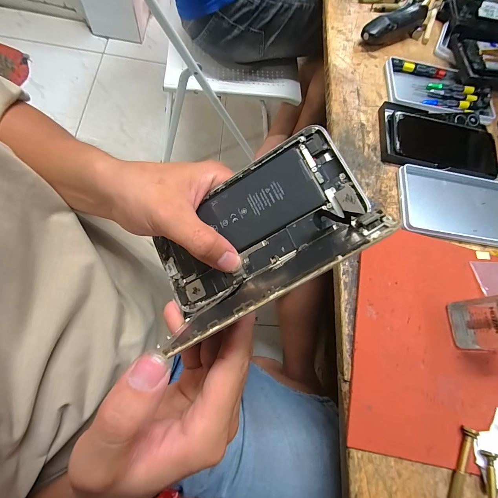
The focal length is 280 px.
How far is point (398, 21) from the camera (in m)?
0.465
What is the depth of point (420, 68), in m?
0.463
